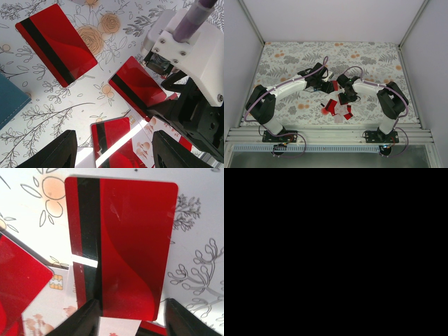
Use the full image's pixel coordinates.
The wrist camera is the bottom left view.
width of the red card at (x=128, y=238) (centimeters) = 5.5
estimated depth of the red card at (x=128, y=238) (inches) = 3.2
